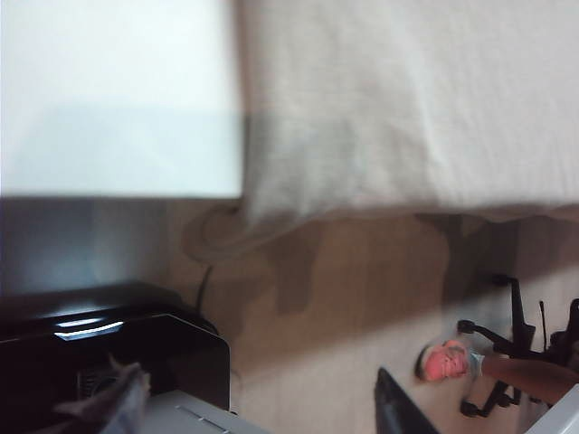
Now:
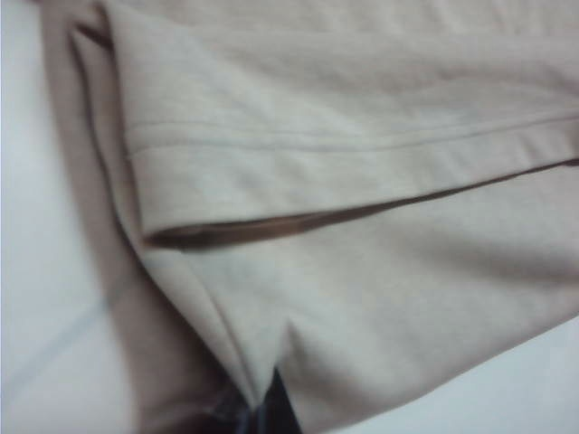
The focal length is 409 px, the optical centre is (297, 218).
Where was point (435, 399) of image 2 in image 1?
out of view
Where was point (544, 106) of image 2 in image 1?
out of view
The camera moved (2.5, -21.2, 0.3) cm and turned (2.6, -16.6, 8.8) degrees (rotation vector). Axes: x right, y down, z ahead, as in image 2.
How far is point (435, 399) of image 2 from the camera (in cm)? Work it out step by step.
Match in image 1: out of view, so can't triangulate
Depth ~ 15.4 cm
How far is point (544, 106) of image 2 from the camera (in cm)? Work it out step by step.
Match in image 1: out of view, so can't triangulate
Depth ~ 18.9 cm
